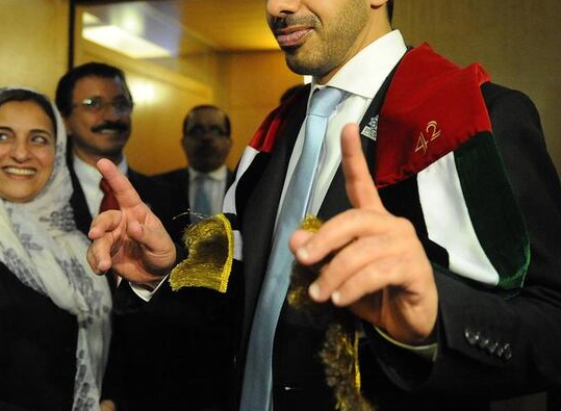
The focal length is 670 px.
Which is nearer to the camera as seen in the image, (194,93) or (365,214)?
(365,214)

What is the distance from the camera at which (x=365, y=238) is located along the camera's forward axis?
0.65 metres

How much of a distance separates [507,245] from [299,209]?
358 mm

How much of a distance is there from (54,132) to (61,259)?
0.39 meters

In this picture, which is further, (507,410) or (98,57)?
(98,57)

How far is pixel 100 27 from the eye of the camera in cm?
377

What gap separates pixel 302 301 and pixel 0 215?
4.36ft

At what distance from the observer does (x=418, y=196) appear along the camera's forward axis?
903 mm

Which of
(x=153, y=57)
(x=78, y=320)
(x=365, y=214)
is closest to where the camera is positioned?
(x=365, y=214)

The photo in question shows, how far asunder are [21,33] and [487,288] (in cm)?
280

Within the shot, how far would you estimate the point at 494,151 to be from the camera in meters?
0.82

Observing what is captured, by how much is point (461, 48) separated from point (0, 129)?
5.34 feet

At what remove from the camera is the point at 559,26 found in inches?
94.4

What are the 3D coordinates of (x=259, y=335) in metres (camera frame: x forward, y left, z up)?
(1.06, 0.03, -0.20)

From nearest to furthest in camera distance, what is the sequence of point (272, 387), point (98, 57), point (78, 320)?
1. point (272, 387)
2. point (78, 320)
3. point (98, 57)

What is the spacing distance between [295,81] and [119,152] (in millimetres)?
2361

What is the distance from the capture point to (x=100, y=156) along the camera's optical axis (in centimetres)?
271

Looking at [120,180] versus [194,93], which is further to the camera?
[194,93]

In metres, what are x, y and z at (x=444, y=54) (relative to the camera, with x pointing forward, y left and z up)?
(2.54, -0.63, 0.58)

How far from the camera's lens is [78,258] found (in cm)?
200

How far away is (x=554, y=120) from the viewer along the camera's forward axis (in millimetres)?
2418

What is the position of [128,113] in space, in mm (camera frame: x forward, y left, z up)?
(2782, 617, 374)

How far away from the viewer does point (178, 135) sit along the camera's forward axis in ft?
17.2
